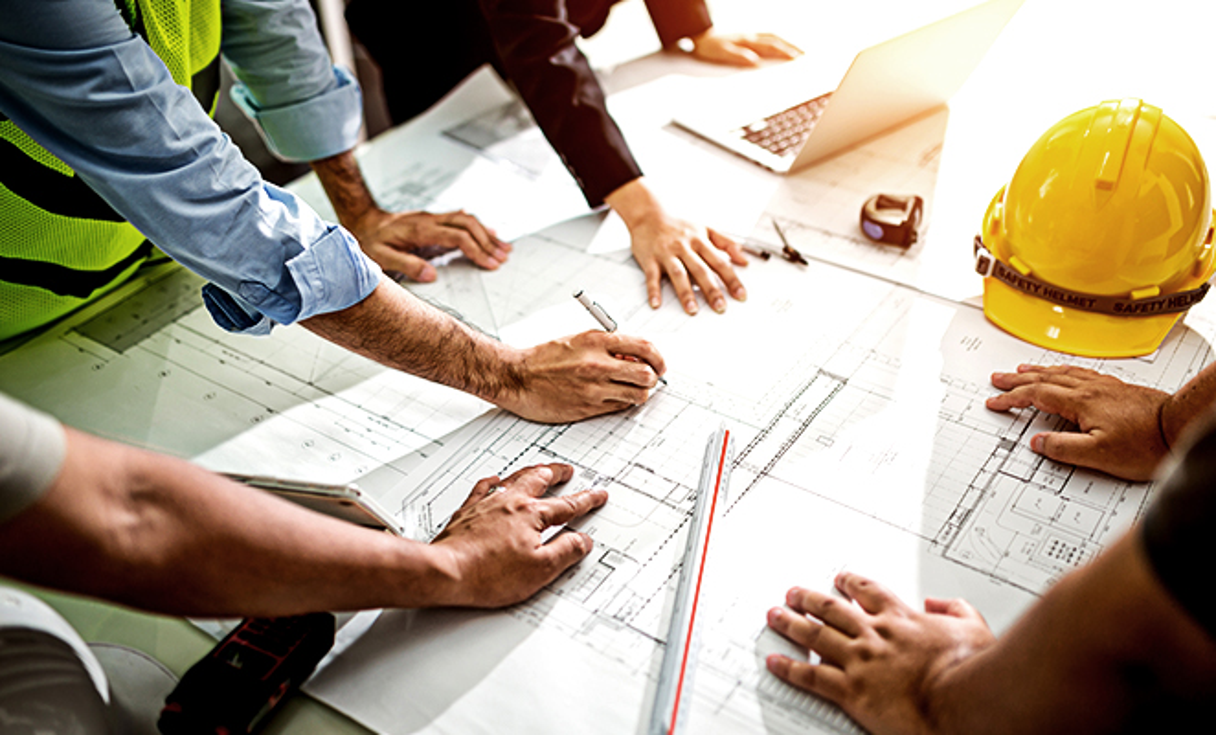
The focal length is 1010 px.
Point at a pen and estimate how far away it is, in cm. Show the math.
Location: (603, 318)
Endpoints: (575, 291), (665, 384)
Size in pixels = √((665 − 575)² + (384 − 291)²) = 129 px
True size ≈ 12.0 cm
Distance = focal length × true size / size in pixels = 1010 × 12.0 / 129 = 94.0 cm
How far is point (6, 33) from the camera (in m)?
0.665
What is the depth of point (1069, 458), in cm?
80.2
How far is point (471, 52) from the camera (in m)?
1.384
